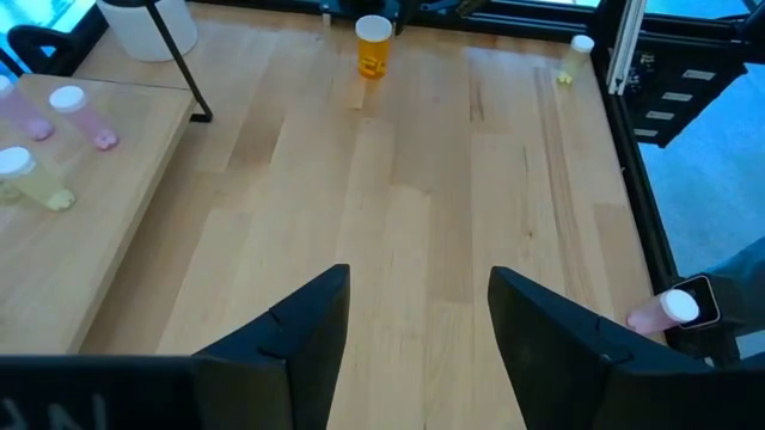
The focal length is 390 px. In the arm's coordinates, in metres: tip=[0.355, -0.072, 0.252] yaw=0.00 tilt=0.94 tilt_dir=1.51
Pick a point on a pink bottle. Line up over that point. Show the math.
Pink bottle: pixel (67, 99)
Spot straight below the gripper: (375, 412)
Offset right in the picture ≈ -0.278 m
Offset up in the picture ≈ 0.228 m
Picture right, in the arm's axes = (cos(yaw), sin(yaw)) = (cos(0.00), sin(0.00)) = (1.000, 0.000)
Picture up, in the arm's axes = (-sin(yaw), cos(yaw)) = (0.000, 1.000)
Move = offset right × picture right + offset up × picture up = -0.278 × (1.000, 0.000) + 0.228 × (0.000, 1.000) = (-0.278, 0.228) m
Goal = tip + move = (0.355, -0.072) + (-0.278, 0.228) = (0.077, 0.156) m
Length of the move = √((-0.278)² + 0.228²) = 0.360 m
Lined up already (within 0.02 m)? 0.360 ≥ 0.02, so no
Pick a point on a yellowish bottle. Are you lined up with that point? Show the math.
Yellowish bottle: pixel (25, 173)
Spot straight below the gripper: (375, 412)
Offset right in the picture ≈ -0.286 m
Offset up in the picture ≈ 0.156 m
Picture right, in the arm's axes = (cos(yaw), sin(yaw)) = (cos(0.00), sin(0.00)) = (1.000, 0.000)
Picture up, in the arm's axes = (-sin(yaw), cos(yaw)) = (0.000, 1.000)
Move = offset right × picture right + offset up × picture up = -0.286 × (1.000, 0.000) + 0.156 × (0.000, 1.000) = (-0.286, 0.156) m
Goal = tip + move = (0.355, -0.072) + (-0.286, 0.156) = (0.069, 0.084) m
Length of the move = √((-0.286)² + 0.156²) = 0.326 m
Lined up (within 0.02 m)? 0.326 ≥ 0.02, so no
